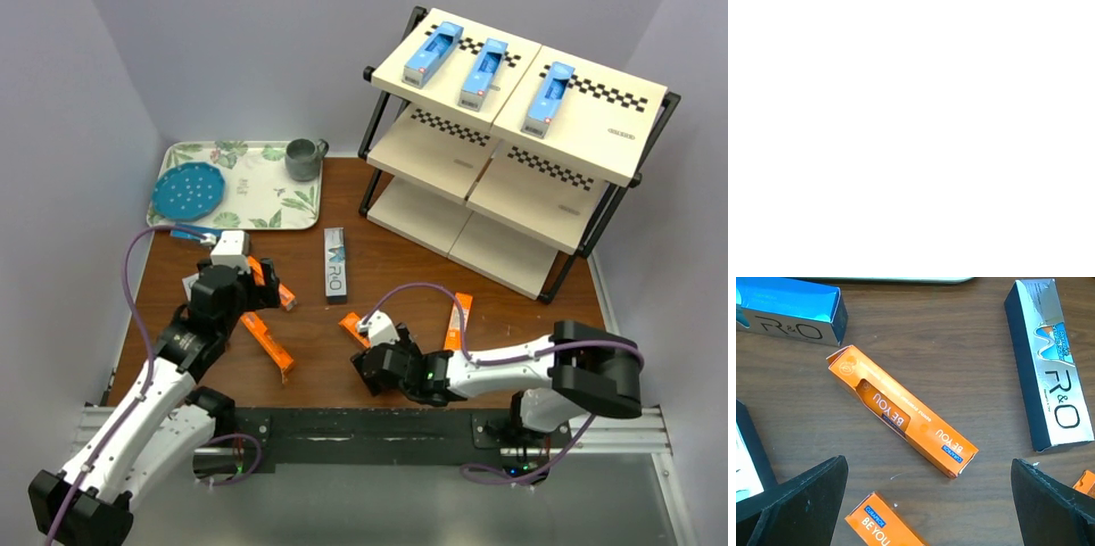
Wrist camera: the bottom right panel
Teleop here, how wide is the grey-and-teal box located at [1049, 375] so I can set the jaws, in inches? 2.3 in
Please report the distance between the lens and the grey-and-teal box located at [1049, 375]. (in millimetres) 303 mm
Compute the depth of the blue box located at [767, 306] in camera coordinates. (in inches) 10.9 in
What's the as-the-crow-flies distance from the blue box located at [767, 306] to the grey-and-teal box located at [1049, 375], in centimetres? 28.0 cm
